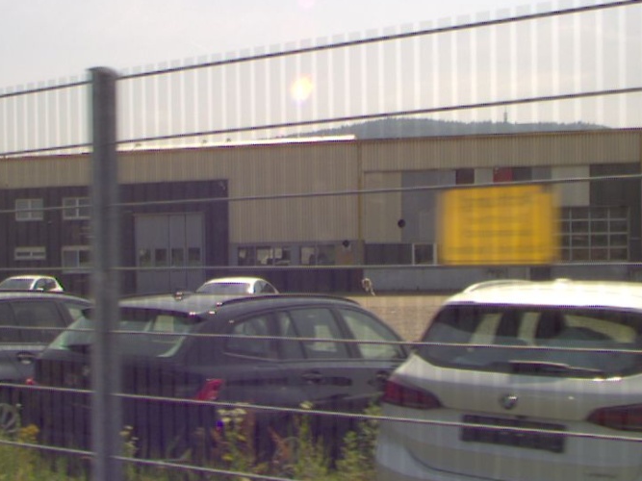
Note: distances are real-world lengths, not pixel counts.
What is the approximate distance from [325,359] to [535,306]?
2.09 feet

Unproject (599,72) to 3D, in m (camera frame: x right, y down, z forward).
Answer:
(0.65, -0.38, 2.29)

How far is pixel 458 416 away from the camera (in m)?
4.91

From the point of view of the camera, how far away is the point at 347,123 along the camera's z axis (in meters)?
2.64

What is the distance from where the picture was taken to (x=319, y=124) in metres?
2.66

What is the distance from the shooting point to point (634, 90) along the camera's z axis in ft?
7.45

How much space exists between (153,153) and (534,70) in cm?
119

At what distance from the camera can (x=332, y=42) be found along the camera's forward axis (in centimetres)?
272

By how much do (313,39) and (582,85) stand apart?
2.40 ft

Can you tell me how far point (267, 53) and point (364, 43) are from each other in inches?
11.9

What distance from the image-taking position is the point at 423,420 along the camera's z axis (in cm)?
501

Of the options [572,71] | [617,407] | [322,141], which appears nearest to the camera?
[572,71]

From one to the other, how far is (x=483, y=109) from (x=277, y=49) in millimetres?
641

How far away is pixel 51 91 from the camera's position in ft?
10.5

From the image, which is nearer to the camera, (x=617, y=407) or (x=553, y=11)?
(x=553, y=11)

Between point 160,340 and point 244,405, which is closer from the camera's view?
point 160,340

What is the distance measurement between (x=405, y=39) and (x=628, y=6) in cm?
55

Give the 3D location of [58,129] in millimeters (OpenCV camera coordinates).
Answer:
(-905, -367, 3183)

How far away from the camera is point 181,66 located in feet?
9.40

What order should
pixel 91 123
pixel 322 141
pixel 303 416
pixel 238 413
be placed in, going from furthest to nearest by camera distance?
pixel 322 141 → pixel 303 416 → pixel 238 413 → pixel 91 123

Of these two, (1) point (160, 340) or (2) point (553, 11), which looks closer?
(2) point (553, 11)

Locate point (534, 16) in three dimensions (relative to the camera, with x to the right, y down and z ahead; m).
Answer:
(0.52, -0.53, 2.38)

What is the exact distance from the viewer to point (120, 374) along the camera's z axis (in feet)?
9.89
